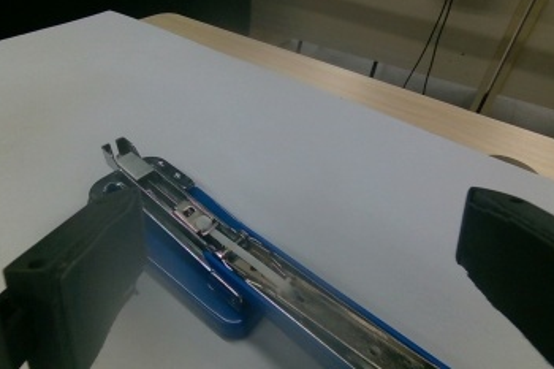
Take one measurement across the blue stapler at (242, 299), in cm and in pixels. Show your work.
Actual span ≈ 4.7 cm
Edges: (219, 332), (279, 250)
Span in the image = √((279 − 219)² + (332 − 250)²) = 102 px
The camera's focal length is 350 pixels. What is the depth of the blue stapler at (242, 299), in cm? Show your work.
Distance from the camera = focal length × actual span / span in the image = 350 × 4.7 / 102 = 16.1 cm
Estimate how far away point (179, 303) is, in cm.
17.2
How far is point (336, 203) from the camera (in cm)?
22.6
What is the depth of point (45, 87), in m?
0.335
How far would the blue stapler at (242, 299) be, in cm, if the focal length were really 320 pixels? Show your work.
Distance from the camera = focal length × actual span / span in the image = 320 × 4.7 / 102 = 14.7 cm
